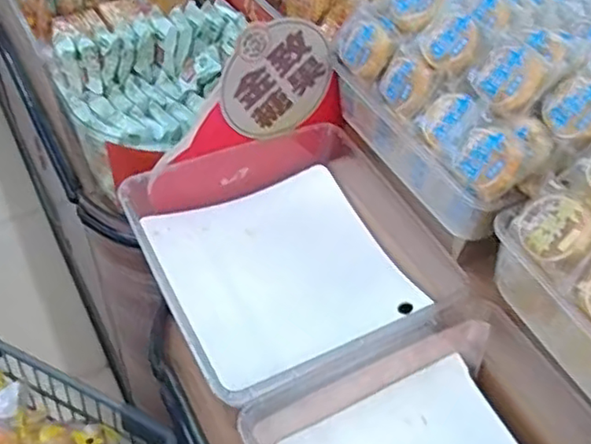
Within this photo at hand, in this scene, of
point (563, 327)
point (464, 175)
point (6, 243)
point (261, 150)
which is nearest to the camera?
point (563, 327)

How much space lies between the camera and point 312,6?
2.941 feet

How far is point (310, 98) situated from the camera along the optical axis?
2.673 ft

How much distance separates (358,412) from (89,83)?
0.585m

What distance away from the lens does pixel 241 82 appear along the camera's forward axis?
29.25 inches

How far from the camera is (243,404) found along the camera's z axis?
1.861 ft

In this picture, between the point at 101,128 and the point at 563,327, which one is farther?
the point at 101,128

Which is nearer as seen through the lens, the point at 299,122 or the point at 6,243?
the point at 299,122

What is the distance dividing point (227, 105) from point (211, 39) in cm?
23.9

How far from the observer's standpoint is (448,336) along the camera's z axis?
67.7 centimetres

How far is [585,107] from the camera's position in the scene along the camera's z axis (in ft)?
1.911

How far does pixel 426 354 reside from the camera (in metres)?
0.678

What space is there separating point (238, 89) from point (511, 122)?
1.036ft

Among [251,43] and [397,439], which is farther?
[251,43]

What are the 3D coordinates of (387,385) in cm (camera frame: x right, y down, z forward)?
(9.9, 17.5, 67.2)

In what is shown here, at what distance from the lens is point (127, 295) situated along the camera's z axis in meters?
1.062

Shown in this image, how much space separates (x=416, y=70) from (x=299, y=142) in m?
0.201

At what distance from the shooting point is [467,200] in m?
0.644

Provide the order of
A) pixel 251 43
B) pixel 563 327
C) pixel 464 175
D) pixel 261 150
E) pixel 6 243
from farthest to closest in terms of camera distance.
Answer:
pixel 6 243 → pixel 261 150 → pixel 251 43 → pixel 464 175 → pixel 563 327

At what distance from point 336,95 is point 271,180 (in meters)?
0.142

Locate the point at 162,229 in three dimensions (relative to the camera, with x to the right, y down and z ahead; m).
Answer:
(-0.164, 0.009, 0.767)

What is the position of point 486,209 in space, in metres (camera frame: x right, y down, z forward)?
(0.192, -0.012, 0.631)

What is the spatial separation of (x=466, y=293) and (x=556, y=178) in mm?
156
